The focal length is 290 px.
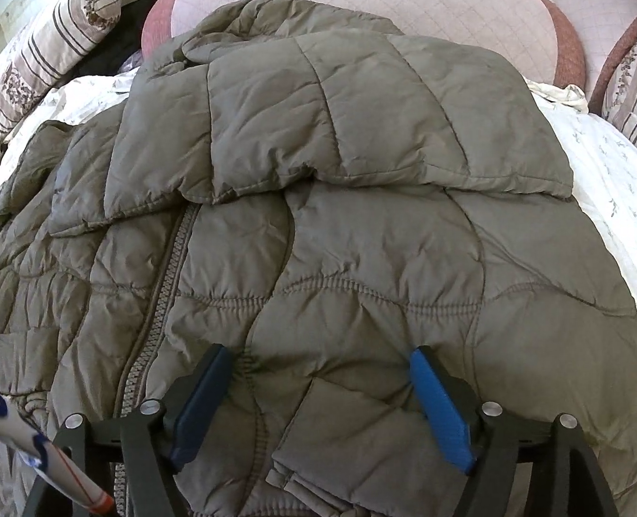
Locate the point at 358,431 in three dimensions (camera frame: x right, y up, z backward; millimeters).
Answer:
(14, -59, -86)

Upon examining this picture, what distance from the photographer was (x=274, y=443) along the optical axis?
8.5 centimetres

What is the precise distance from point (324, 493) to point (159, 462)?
5.6cm

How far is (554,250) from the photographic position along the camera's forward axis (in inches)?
4.58

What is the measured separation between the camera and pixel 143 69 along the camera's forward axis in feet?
0.774

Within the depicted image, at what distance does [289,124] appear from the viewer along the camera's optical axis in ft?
0.468

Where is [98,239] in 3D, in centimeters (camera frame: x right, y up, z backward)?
(-14.2, 1.4, -14.8)

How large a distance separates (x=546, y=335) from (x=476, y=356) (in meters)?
0.039

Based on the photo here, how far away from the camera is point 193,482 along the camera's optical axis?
0.246 feet

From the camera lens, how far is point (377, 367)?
0.100m

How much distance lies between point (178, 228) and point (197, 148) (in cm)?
4.7

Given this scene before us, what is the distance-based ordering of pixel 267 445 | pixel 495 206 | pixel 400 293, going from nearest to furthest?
pixel 267 445
pixel 400 293
pixel 495 206

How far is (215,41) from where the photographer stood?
0.734 feet

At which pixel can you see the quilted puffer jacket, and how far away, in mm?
[349, 239], 133 mm

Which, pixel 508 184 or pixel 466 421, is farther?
pixel 508 184

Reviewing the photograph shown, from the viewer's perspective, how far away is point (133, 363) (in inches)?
4.11

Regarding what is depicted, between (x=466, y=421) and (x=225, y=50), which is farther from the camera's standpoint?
(x=225, y=50)

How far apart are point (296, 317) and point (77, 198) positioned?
16.9 cm
